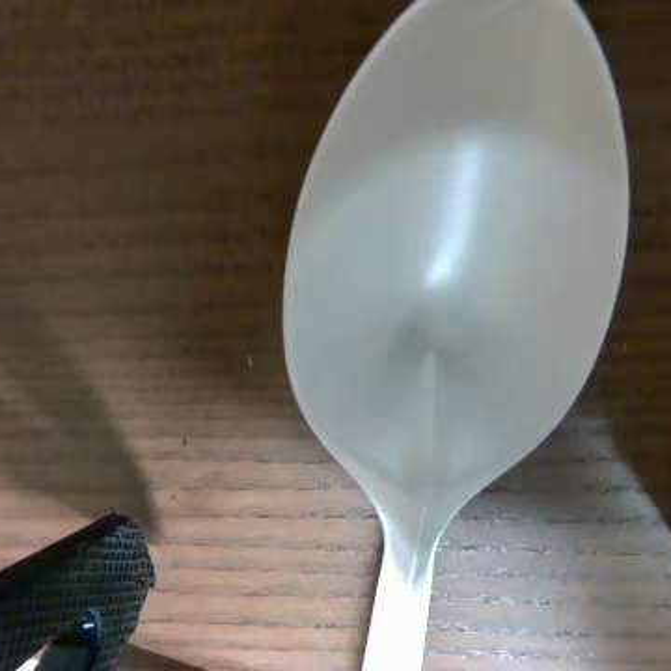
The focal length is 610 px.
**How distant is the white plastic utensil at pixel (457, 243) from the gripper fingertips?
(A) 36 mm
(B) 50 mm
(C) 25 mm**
(B)

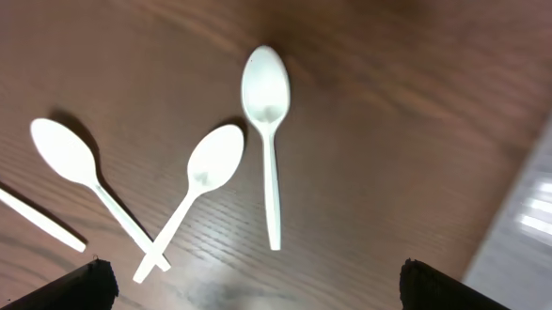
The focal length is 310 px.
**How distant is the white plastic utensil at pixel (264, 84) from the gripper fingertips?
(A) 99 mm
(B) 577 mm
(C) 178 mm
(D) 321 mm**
(C)

